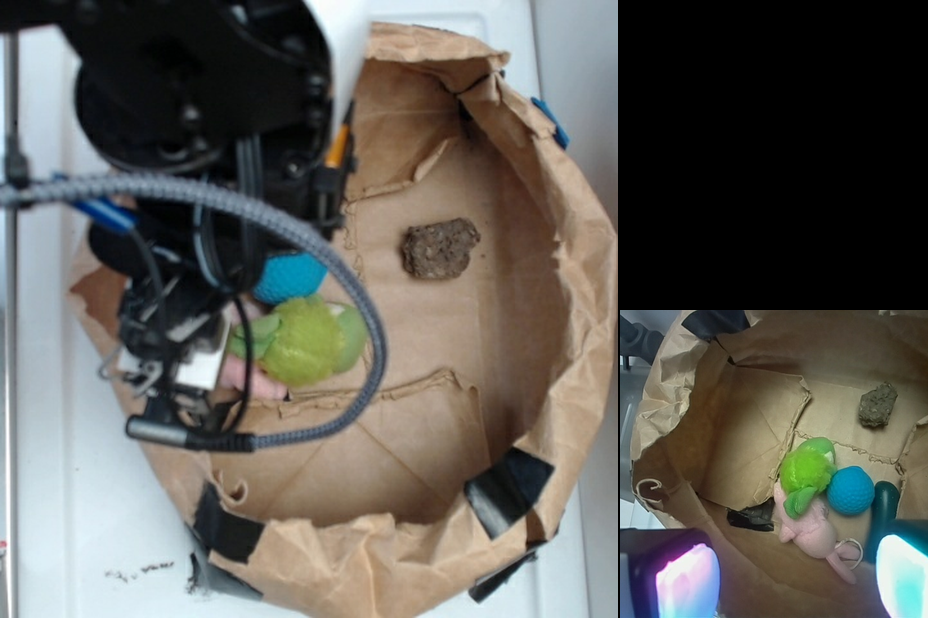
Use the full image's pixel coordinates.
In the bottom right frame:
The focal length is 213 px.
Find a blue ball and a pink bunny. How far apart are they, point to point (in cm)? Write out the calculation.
Blue ball: pixel (851, 491), depth ~ 17.0 cm
Pink bunny: pixel (812, 531), depth ~ 17.5 cm
Offset in the image plane ~ 4.5 cm
Depth offset = 17.5 - 17.0 = 0.5 cm
Straight-line distance = sqrt(offset in the image plane**2 + depth offset**2) = sqrt(4.5**2 + 0.5**2) = 4.5 cm
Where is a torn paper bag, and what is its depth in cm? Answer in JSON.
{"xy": [746, 419], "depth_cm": 23.0}
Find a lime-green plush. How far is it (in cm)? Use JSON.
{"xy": [805, 473], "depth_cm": 16.0}
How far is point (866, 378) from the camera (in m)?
0.21
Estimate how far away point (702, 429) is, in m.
0.23
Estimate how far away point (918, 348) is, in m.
0.16
